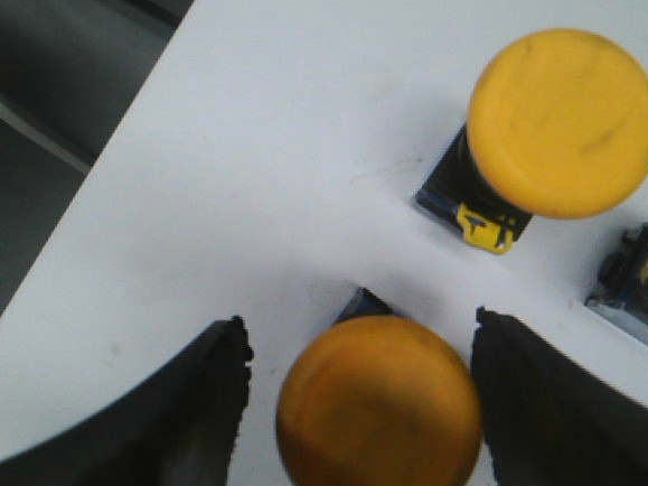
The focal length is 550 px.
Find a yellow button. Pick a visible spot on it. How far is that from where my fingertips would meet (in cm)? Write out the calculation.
Where the fingertips would meet: at (357, 386), depth ≈ 11.6 cm
Yellow button: at (565, 120), depth ≈ 11.0 cm
Forward = object depth − fingertip depth = 11.0 − 11.6 = -0.6 cm
Right of the fingertips ≈ 4.1 cm
Down from the fingertips ≈ -5.5 cm
Distance = √(forward² + right² + down²) = √((-0.6)² + 4.1² + (-5.5)²) = 6.9 cm
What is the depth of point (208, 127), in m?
0.181
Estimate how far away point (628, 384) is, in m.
0.182
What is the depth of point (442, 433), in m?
0.101
